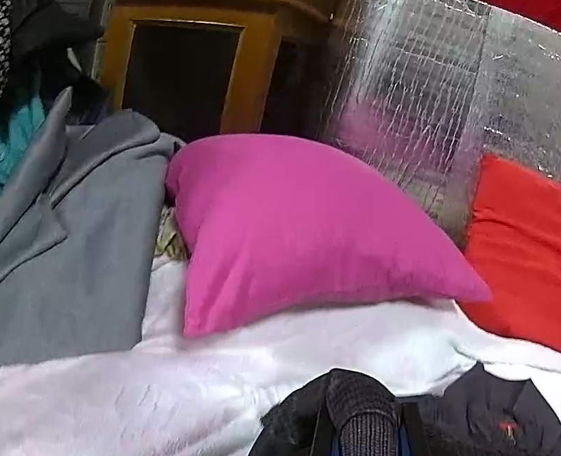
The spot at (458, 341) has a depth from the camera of 55.4 cm.
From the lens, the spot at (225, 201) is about 47.3 cm away.
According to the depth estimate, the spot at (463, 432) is 40.0 cm from the camera.
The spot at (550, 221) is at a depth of 74.0 cm.
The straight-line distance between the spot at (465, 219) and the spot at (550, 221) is 20.6 cm.
